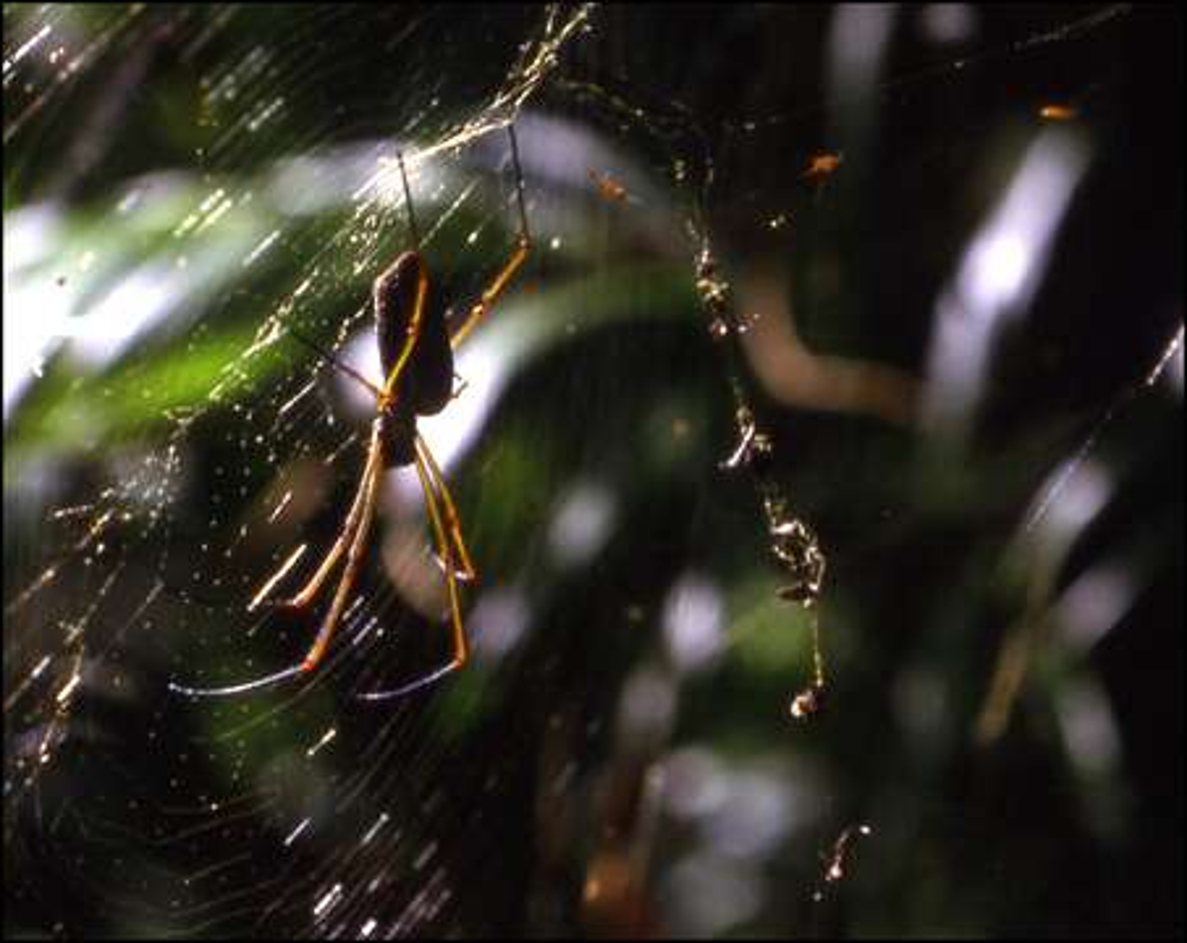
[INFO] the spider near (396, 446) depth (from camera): 316 millimetres
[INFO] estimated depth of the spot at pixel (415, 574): 401 millimetres
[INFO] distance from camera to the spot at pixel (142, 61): 417 millimetres
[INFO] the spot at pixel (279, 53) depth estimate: 427 millimetres
